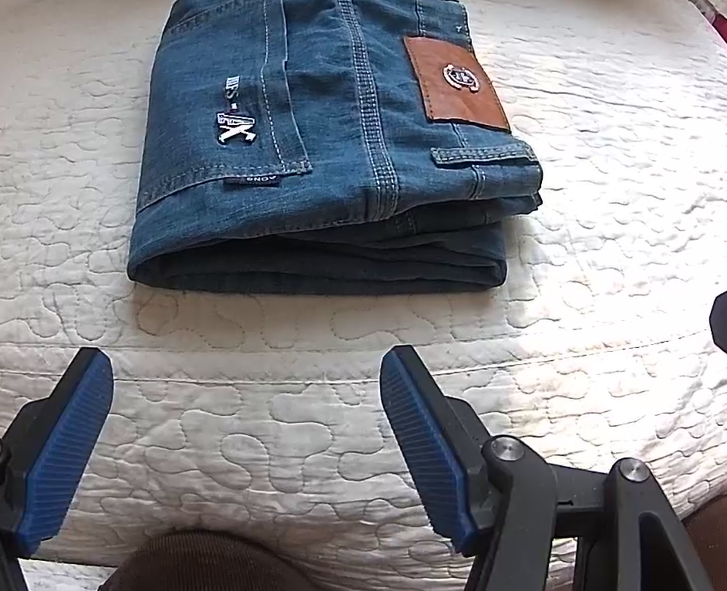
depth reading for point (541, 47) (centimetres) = 35.1
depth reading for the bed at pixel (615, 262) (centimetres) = 27.0
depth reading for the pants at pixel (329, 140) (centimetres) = 22.0
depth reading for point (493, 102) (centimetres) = 25.3
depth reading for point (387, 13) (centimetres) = 25.9
